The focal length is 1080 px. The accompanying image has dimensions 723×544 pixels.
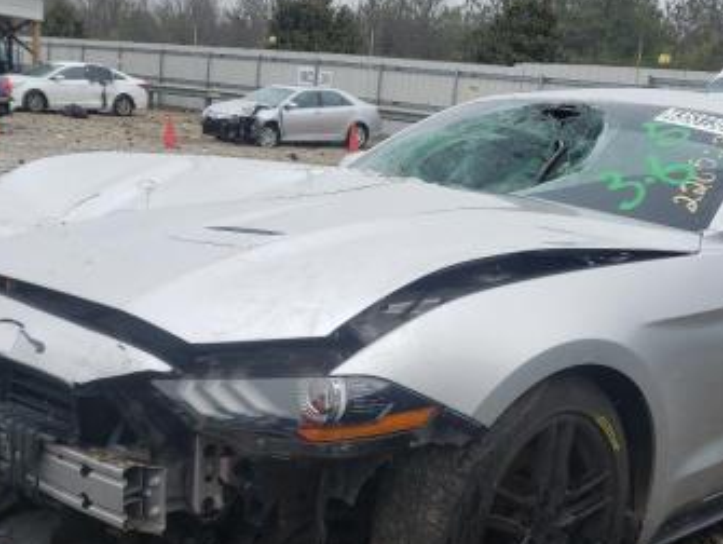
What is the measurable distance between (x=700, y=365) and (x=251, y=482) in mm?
1310

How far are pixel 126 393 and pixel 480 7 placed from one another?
211 ft

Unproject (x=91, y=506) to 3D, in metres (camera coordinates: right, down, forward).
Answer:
(-0.57, 0.50, 2.33)

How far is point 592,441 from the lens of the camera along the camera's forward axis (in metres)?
2.66

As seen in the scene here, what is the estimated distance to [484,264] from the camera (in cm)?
260

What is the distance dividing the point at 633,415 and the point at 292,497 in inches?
37.8

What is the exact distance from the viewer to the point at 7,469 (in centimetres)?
250

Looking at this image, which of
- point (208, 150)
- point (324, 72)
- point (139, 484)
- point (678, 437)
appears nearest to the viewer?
point (139, 484)

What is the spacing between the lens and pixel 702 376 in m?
2.92

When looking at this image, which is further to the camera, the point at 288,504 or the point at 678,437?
the point at 678,437

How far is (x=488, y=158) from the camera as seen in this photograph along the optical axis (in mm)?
3686

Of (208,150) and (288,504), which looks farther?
(208,150)

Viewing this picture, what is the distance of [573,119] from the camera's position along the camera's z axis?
375 cm

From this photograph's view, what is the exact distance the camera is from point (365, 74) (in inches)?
1266

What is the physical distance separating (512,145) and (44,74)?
2444cm

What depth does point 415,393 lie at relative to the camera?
2.28 metres

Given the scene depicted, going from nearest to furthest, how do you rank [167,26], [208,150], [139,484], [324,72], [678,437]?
[139,484] → [678,437] → [208,150] → [324,72] → [167,26]

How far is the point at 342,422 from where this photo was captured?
7.28 ft

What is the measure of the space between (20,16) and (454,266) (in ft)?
113

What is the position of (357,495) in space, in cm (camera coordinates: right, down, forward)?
(-1, 52, 248)

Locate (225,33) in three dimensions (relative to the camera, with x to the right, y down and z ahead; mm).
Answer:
(-7707, -13628, 64766)

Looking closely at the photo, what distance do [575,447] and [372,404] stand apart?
2.24ft

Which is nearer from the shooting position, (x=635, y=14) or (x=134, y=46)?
(x=134, y=46)
